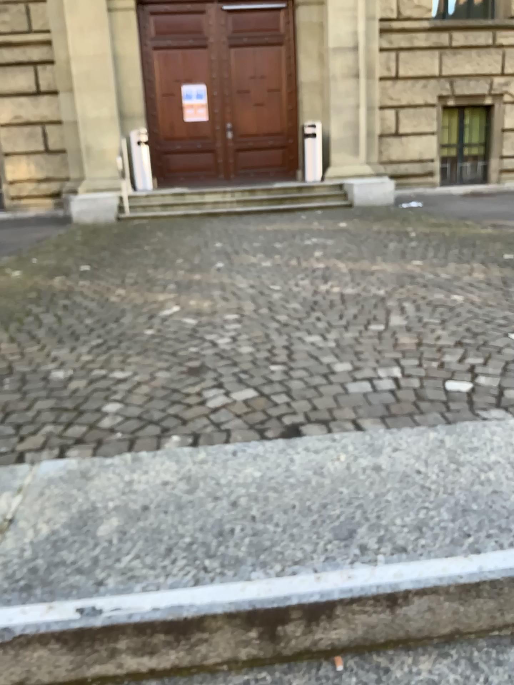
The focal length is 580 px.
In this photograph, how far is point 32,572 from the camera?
128 cm

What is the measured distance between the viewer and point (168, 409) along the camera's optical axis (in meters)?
2.10

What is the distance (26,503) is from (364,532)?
894 millimetres

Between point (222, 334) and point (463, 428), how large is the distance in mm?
1457

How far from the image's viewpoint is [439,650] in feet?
3.93

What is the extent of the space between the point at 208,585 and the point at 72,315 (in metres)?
2.66

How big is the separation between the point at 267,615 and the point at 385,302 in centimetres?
250

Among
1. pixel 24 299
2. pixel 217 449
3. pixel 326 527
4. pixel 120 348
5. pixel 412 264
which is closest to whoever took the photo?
pixel 326 527

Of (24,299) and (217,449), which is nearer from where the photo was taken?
(217,449)

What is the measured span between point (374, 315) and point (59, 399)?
5.65ft

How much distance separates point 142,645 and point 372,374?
1437 mm

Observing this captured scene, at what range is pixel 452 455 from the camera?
1665 millimetres

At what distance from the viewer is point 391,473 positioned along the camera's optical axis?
160 centimetres

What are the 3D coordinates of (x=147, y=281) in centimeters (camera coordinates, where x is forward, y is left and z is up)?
(439, 82, 41)

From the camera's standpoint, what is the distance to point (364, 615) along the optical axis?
1199mm

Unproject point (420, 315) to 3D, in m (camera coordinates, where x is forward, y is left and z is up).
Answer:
(3.11, -0.89, 0.10)

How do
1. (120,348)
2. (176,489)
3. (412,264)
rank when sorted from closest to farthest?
(176,489), (120,348), (412,264)

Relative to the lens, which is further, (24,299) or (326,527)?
(24,299)

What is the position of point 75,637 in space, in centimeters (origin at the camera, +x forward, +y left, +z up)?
(115, 36, -60)

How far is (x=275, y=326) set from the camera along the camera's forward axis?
10.1 feet

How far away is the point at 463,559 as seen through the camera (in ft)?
4.07

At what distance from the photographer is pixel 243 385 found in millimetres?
2289
